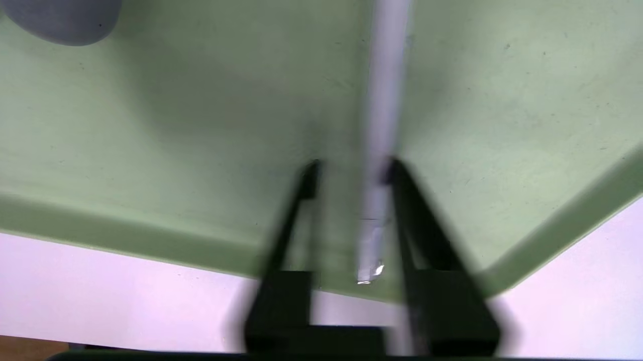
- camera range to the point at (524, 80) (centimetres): 10.1
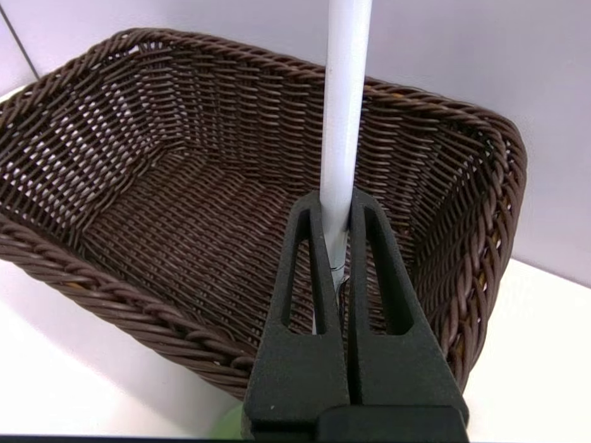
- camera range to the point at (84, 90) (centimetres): 29.3
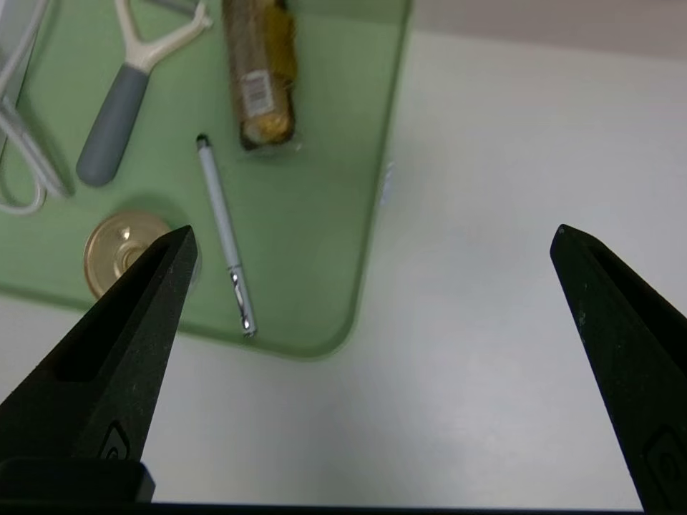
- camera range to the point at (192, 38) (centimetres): 31.6
